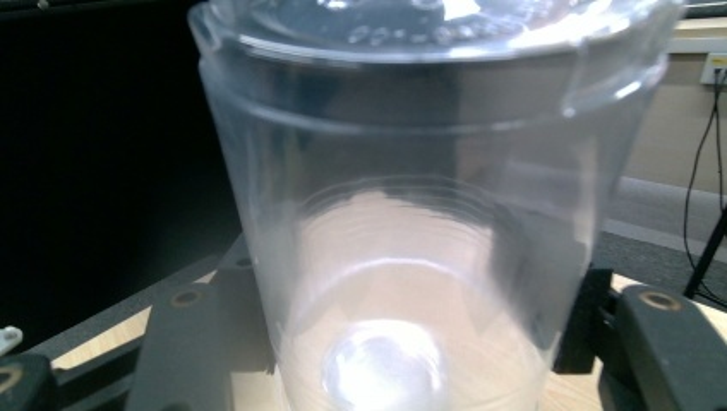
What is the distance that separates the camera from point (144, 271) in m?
0.911

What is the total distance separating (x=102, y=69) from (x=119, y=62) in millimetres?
41

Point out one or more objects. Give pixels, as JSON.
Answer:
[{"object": "held cup", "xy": [412, 213]}]

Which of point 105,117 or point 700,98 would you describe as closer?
point 105,117

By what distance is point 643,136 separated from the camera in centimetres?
139.0

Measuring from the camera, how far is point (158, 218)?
942mm

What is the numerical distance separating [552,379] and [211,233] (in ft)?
3.023

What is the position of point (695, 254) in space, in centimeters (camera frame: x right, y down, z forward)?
(123.7, 18.4, 137.6)

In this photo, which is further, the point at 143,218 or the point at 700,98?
the point at 700,98

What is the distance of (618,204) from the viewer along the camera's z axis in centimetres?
156.5

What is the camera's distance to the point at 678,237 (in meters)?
1.424

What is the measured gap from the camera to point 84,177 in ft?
2.773

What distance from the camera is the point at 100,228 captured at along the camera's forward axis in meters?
0.859

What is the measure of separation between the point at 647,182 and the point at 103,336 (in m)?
1.755

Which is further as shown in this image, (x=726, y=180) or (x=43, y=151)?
(x=726, y=180)

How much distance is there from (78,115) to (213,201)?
14.21 inches

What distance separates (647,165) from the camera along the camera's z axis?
142.2 centimetres

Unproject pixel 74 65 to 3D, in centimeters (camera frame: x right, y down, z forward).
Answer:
(-66.3, -32.1, 85.1)
